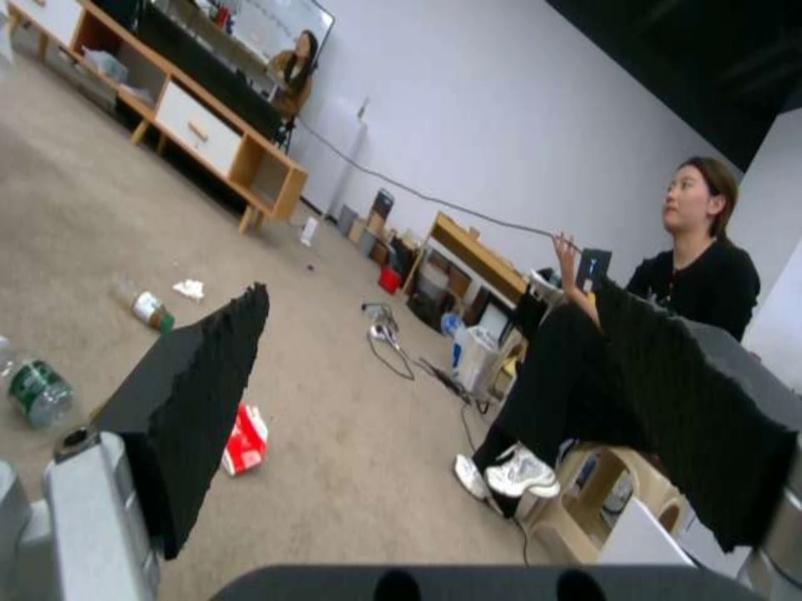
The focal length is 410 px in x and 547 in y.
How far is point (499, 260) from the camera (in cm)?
391.9
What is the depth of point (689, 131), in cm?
502.7
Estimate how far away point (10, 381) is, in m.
0.66
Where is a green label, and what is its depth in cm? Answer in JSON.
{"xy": [38, 374], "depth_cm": 62.2}
